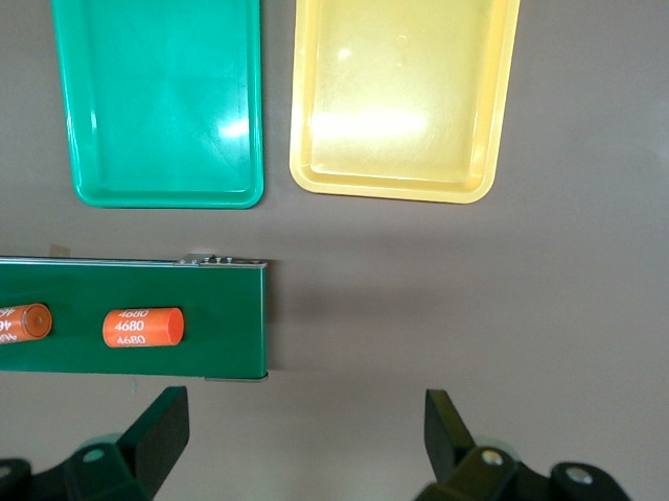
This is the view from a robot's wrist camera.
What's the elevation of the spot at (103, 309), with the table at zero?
6.7cm.
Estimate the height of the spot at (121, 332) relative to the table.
9.5cm.
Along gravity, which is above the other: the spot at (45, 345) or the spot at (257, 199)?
The spot at (45, 345).
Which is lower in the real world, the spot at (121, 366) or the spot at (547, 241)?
The spot at (547, 241).
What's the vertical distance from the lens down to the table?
55.4cm.
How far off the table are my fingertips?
40.6cm.
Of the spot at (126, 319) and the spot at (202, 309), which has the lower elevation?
The spot at (202, 309).
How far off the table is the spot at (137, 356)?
6.8cm.
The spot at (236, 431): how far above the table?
0.0cm.
